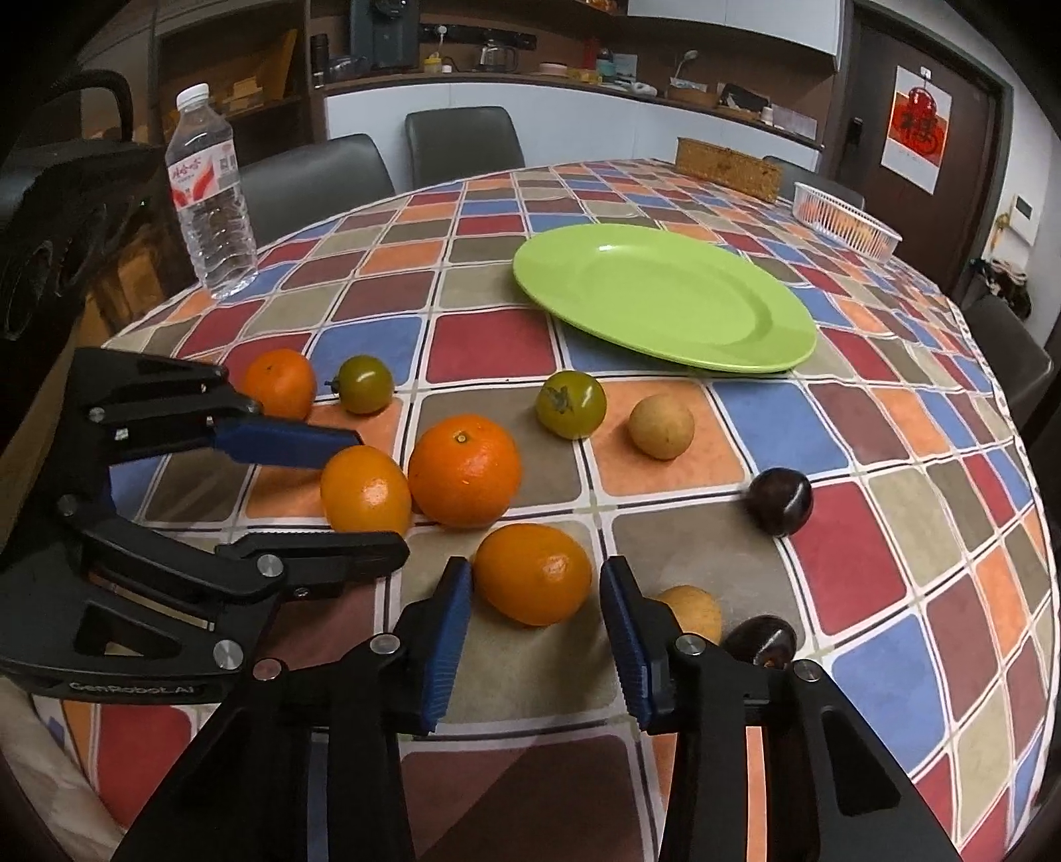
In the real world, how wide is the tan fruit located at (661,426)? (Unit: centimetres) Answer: 2.7 centimetres
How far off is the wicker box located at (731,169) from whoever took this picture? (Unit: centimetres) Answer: 67.3 centimetres
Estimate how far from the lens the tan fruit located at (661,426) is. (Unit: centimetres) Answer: 15.5 centimetres
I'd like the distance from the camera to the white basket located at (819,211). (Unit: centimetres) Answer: 55.1 centimetres
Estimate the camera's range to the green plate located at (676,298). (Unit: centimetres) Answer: 26.2 centimetres
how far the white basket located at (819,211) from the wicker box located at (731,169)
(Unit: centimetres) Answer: 23.5 centimetres
